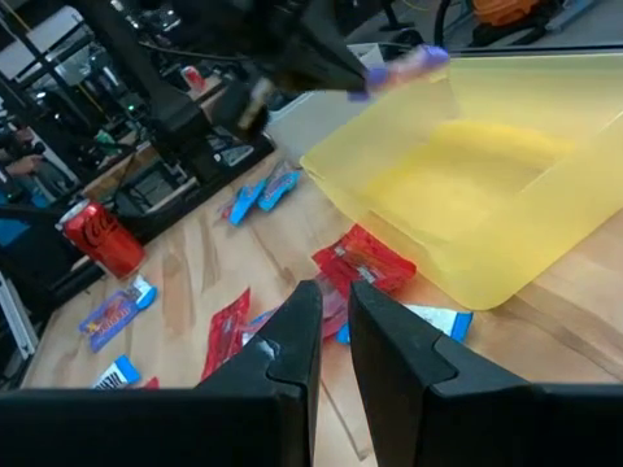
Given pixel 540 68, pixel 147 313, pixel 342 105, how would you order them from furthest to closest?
pixel 342 105, pixel 147 313, pixel 540 68

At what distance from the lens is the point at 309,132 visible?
575 millimetres

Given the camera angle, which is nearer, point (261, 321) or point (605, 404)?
point (605, 404)

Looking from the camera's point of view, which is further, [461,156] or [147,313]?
[147,313]

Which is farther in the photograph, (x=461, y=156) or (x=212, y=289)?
(x=212, y=289)

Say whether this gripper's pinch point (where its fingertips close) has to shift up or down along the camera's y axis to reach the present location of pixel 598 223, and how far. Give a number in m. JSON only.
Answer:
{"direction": "up", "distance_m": 0.024}

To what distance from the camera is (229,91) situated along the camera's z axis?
33.6 centimetres

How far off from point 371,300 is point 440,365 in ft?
0.096

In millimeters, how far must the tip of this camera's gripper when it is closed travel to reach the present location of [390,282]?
197

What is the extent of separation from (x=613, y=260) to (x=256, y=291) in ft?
0.944

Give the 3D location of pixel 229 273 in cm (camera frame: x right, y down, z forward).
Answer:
(-9.3, 4.4, 47.4)

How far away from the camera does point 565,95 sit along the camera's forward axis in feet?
1.112

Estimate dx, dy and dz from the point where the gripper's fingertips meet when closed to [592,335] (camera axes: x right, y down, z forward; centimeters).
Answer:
(13.3, 3.3, 10.5)

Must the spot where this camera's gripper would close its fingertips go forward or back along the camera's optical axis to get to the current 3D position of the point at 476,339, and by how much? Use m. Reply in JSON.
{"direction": "forward", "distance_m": 0.138}

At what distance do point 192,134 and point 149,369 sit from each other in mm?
395

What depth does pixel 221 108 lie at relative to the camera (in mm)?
335

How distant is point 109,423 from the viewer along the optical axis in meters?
0.035

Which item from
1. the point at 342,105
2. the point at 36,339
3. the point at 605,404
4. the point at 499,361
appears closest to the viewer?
the point at 605,404

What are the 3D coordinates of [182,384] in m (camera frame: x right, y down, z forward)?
(-0.112, 0.131, 0.364)

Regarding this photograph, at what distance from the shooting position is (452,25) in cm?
334.0

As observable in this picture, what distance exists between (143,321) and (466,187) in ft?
1.270

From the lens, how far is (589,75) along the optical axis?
1.000ft

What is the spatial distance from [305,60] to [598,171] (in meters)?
0.218

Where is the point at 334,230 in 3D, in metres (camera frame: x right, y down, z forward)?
(0.022, -0.003, 0.426)

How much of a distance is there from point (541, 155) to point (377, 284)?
17.6 centimetres

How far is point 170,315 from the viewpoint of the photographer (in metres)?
0.472

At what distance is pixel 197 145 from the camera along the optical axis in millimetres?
695
